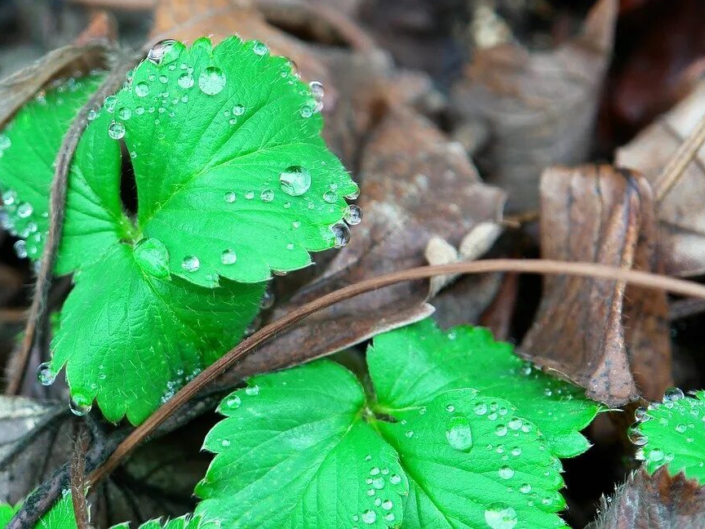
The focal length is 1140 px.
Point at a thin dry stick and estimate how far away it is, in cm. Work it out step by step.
Position in the image: (56, 227)
Edges: (9, 393), (116, 64)
Size in pixels = sqrt((116 - 9)^2 + (393 - 64)^2) = 346 px
True size: about 4.1 cm
Distance from the camera = focal length * true size / size in pixels = 1140 * 4.1 / 346 = 13.5 cm
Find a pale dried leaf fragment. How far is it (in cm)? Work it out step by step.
Position in the image: (600, 308)
Edges: (590, 166), (613, 405)
Size in pixels = sqrt((613 - 590)^2 + (405 - 166)^2) = 240 px
True size: about 2.8 cm
Distance from the camera = focal length * true size / size in pixels = 1140 * 2.8 / 240 = 13.3 cm
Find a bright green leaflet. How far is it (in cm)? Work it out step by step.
Position in the image: (228, 162)
Edges: (164, 58), (295, 268)
Size in pixels = sqrt((295 - 164)^2 + (268 - 58)^2) = 248 px
True size: about 2.7 cm
Distance from the camera = focal length * true size / size in pixels = 1140 * 2.7 / 248 = 12.4 cm
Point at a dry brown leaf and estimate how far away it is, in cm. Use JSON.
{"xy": [543, 89], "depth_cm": 17.6}
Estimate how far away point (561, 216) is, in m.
0.141
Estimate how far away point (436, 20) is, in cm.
20.4
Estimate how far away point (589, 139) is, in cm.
17.7
